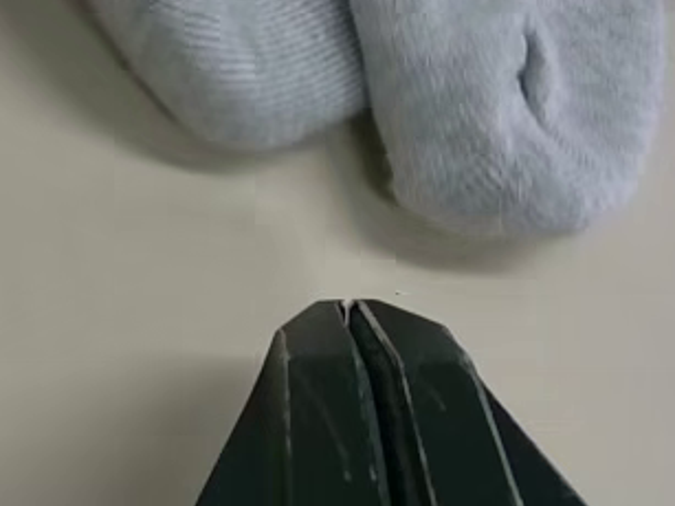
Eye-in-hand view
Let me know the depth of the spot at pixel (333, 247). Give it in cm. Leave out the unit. 11.8
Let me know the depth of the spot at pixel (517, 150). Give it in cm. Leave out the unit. 11.6
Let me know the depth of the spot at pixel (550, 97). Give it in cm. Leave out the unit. 12.5
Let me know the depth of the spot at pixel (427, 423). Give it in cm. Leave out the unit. 7.0
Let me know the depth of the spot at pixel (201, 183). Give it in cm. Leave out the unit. 10.6
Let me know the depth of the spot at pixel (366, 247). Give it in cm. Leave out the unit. 12.1
